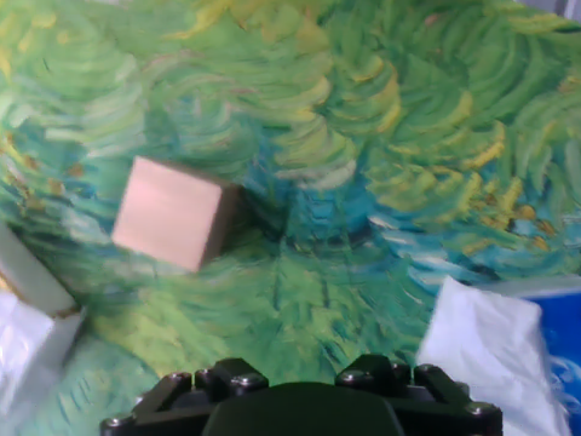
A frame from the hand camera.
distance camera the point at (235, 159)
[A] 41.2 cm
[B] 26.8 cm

A

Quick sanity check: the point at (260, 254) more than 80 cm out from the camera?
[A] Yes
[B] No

B

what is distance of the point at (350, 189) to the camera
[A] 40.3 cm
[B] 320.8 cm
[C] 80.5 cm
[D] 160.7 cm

A

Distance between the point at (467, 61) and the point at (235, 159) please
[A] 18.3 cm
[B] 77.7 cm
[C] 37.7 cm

A

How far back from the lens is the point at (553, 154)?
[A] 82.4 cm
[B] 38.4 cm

B

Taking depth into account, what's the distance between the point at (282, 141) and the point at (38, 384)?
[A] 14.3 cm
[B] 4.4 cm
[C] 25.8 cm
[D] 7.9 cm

C

